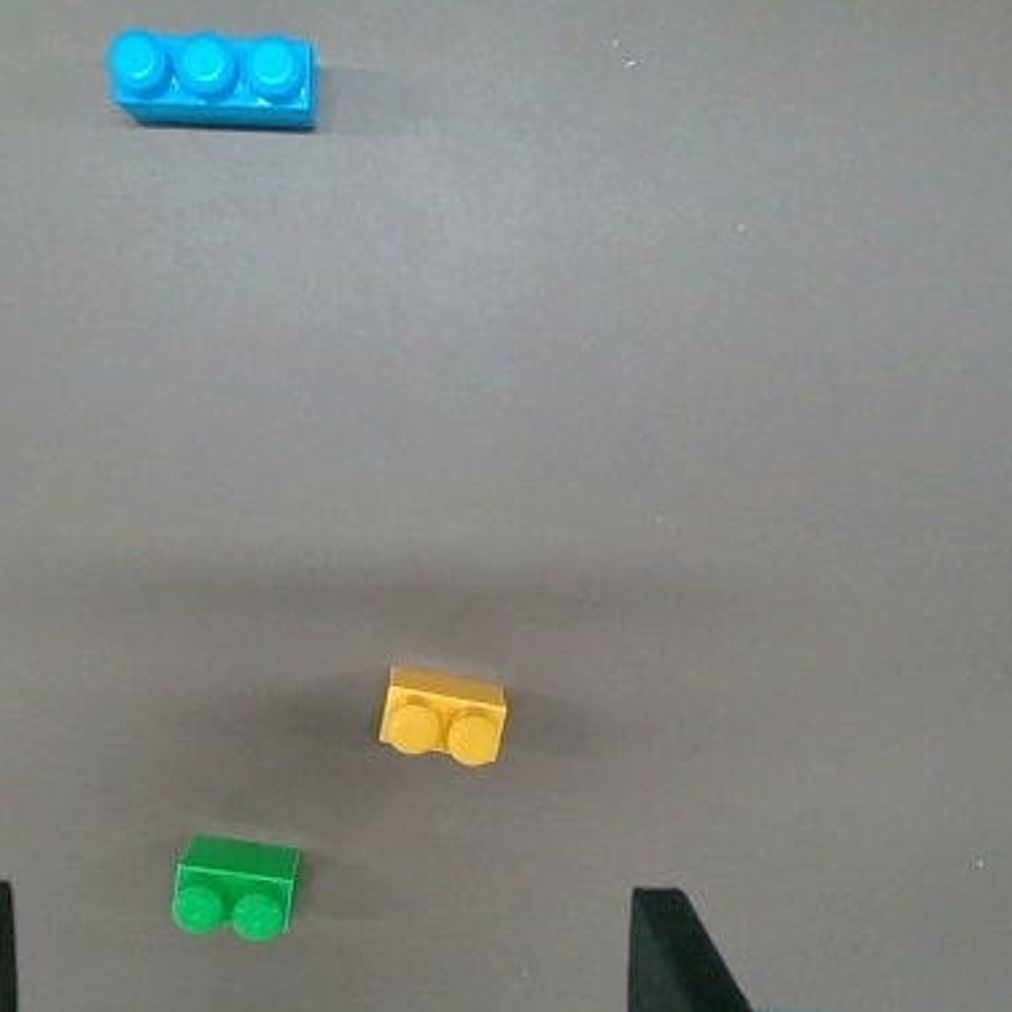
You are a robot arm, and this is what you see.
Let's figure out how wide the green two-stud brick seen at (232, 881) is. Give it in cm. Answer in JSON.
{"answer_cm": 6.3}
Please determine how far apart the green two-stud brick seen at (232, 881) and the blue three-stud brick seen at (208, 79) are. Give it in cm. Answer in JSON.
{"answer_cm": 40.4}
Guess the length of the yellow block. Give it in cm. Answer in JSON.
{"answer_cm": 5.9}
